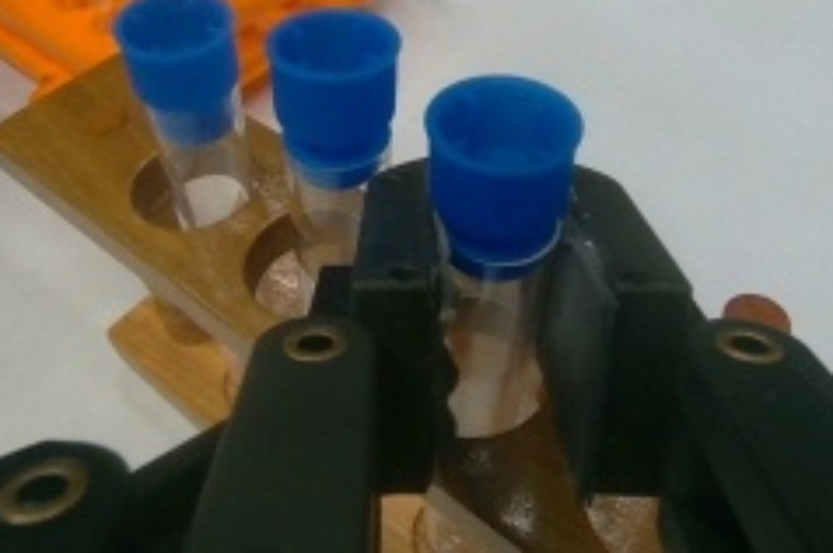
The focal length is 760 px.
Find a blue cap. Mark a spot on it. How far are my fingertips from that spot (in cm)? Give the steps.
Where the fingertips would meet: at (472, 232), depth ~ 11.2 cm
Blue cap: at (502, 127), depth ~ 7.1 cm
Forward = object depth - fingertip depth = 7.1 - 11.2 = -4.1 cm
Right of the fingertips ~ 0.0 cm
Down from the fingertips ~ -1.2 cm
Straight-line distance = sqrt(forward**2 + right**2 + down**2) = sqrt((-4.1)**2 + 0.0**2 + (-1.2)**2) = 4.3 cm
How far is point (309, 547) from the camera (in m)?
0.05
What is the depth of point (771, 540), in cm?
5.1
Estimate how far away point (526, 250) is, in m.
0.07
